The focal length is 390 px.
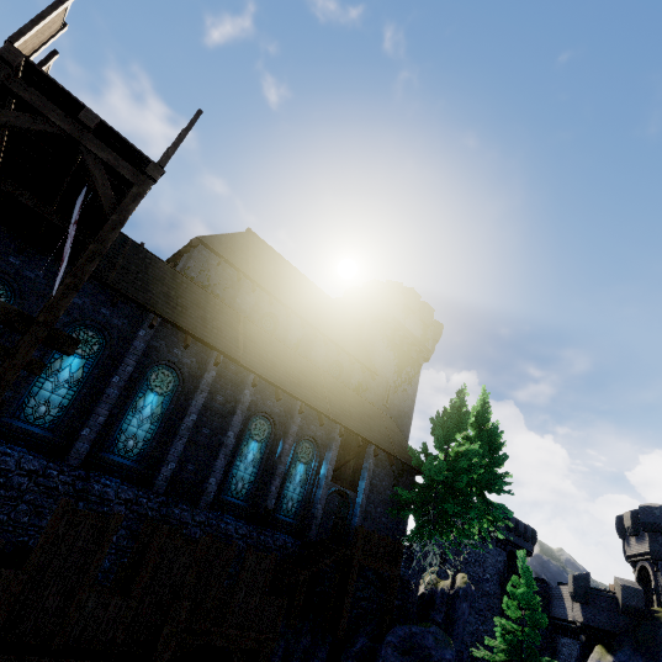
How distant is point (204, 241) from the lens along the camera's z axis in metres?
20.6

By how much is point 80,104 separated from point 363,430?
19019 millimetres

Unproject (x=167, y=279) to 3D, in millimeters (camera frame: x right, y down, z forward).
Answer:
(-7133, -2219, 17221)

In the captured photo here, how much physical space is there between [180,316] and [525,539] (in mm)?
51053

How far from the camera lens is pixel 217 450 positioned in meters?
16.2

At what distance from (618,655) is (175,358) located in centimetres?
3366

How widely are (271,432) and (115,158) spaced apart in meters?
13.1

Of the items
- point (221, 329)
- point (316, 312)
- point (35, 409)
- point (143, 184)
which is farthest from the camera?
point (316, 312)

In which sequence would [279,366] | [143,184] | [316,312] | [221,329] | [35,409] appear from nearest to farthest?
[143,184], [35,409], [221,329], [279,366], [316,312]

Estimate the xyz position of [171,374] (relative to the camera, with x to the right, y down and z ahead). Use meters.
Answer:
(-6.36, 1.76, 15.71)

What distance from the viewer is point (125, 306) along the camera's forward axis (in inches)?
586

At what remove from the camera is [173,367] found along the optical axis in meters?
15.7

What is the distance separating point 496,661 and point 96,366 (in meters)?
33.0

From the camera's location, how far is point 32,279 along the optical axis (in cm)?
1301

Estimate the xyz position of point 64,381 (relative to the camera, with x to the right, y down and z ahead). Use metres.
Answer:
(-8.93, 1.73, 13.11)

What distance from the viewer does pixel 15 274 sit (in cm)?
1270

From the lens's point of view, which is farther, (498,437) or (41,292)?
(498,437)

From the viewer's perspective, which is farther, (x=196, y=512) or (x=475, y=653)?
(x=475, y=653)

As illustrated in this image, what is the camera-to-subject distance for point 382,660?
52.4 ft

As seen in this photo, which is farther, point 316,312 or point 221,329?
point 316,312

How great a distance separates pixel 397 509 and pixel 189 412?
13.2m

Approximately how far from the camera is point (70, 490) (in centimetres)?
1213

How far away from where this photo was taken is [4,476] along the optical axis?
1100cm
